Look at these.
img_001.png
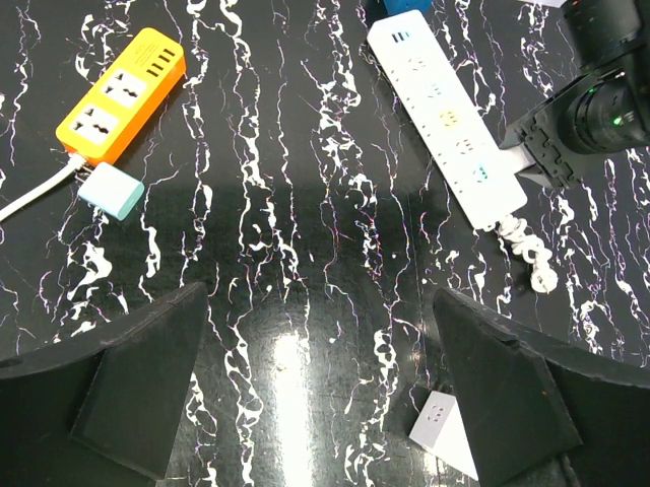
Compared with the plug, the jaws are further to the right in the image.
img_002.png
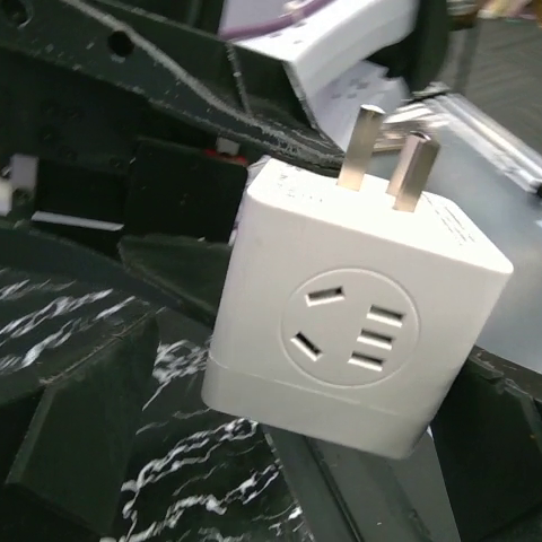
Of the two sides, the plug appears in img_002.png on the right.
